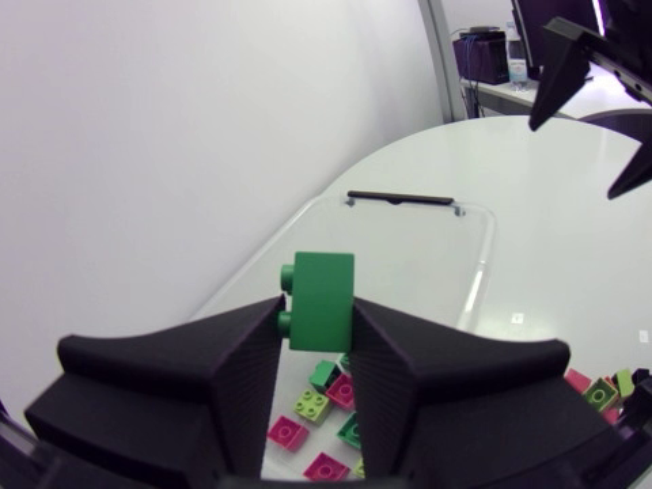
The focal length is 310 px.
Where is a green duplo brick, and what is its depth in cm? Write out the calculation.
Position in the image: (323, 299)
Edge pixels: (313, 350), (319, 251)
Size in the image = sqrt((319 - 313)**2 + (350 - 251)**2) = 99 px
Physical size ~ 3.1 cm
Distance from the camera = focal length * physical size / size in the image = 310 * 3.1 / 99 = 9.7 cm
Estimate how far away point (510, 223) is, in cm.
43.6
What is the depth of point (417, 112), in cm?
117.0
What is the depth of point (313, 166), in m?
0.71
